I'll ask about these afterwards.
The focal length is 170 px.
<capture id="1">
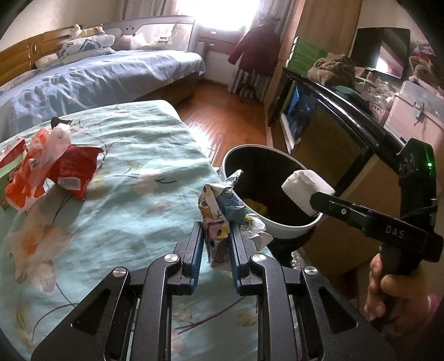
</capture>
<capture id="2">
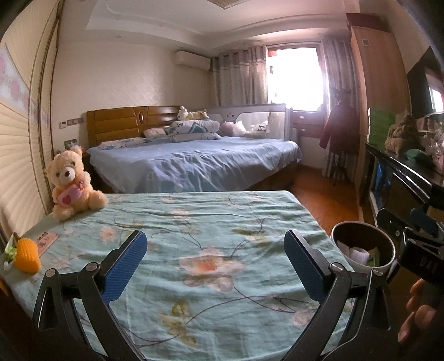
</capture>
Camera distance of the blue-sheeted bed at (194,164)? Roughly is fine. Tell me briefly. Approximately 771mm.
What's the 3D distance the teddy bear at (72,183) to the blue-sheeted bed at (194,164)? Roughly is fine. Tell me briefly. Approximately 518mm.
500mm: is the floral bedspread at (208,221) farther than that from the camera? no
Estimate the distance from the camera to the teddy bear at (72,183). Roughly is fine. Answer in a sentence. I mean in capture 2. It's about 377mm away.
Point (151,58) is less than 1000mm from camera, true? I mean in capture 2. no
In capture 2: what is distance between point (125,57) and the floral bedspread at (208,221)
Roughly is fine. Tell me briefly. Straight line: 2997mm.
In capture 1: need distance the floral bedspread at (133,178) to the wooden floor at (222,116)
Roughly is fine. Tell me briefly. Looks like 1516mm.
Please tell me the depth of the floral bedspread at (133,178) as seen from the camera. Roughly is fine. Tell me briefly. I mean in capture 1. Estimated at 190mm.
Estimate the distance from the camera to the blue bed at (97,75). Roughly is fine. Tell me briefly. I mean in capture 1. Looks like 459mm.
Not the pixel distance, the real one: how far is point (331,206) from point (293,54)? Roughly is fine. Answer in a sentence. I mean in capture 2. They're about 2581mm apart.
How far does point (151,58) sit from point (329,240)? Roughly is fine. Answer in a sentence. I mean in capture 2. I get 3348mm.
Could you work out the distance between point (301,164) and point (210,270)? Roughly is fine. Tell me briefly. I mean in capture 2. About 2818mm.
